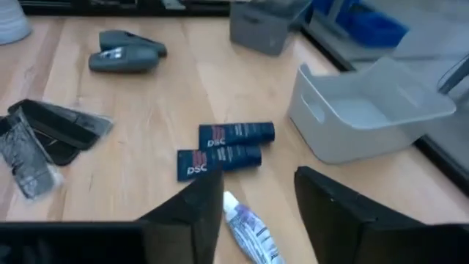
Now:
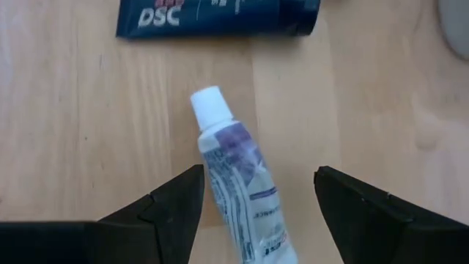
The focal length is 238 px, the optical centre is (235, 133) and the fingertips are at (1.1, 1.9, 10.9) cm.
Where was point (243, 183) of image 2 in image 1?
[251, 229]
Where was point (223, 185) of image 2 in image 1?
[243, 232]
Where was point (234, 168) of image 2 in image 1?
[245, 223]
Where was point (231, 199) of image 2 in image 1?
[248, 241]
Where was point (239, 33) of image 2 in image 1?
[232, 169]
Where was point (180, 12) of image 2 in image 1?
[206, 165]
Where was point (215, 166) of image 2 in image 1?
[237, 225]
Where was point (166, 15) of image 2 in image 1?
[200, 167]
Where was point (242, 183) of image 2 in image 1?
[250, 229]
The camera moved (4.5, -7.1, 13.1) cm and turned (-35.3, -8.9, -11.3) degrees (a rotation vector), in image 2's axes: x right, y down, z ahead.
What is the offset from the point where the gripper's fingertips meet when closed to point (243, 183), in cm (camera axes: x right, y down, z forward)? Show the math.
Match in image 1: (251, 229)
Lens distortion: small
With the camera's turn undone = (251, 229) rotated by (35.3, 8.9, 11.3) degrees = (284, 83)
Disparity in y = 83 - 183 = -100 px
Pixels from centre = 83 - 133 = -50 px
Depth = (focal length × move down - pixels from centre × move ahead) / disparity = (238 × (-7.1) - (-50) × 13.1) / (-100) = (-1689.8 - (-655)) / (-100) = -1034.8 / (-100) = 10.3 cm
Right of the camera = (x - centre x) × depth / focal length = (243 - 235) × 10.3 / 238 = 0.3 cm
Down from the camera = (y - centre y) × depth / focal length = (183 - 133) × 10.3 / 238 = 2.2 cm
Offset = (right, down, depth) - fingertips = (0.3, 2.2, 10.3) - (1.1, 1.9, 10.9) = (-0.8, 0.3, -0.6) cm
Between the fingers? yes
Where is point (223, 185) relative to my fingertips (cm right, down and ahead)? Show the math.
Match in image 1: (243, 232)
Lens distortion: small
With the camera's turn undone = (243, 232) rotated by (35.3, 8.9, 11.3) degrees = (276, 84)
Disparity in y = 84 - 185 = -101 px
Pixels from centre = 84 - 133 = -49 px
Depth = (focal length × move down - pixels from centre × move ahead) / disparity = (238 × (-7.1) - (-49) × 13.1) / (-101) = (-1689.8 - (-641.9)) / (-101) = -1047.9 / (-101) = 10.4 cm
Right of the camera = (x - centre x) × depth / focal length = (223 - 235) × 10.4 / 238 = -0.5 cm
Down from the camera = (y - centre y) × depth / focal length = (185 - 133) × 10.4 / 238 = 2.3 cm
Offset = (right, down, depth) - fingertips = (-0.5, 2.3, 10.4) - (1.1, 1.9, 10.9) = (-1.6, 0.4, -0.5) cm
Between the fingers? yes
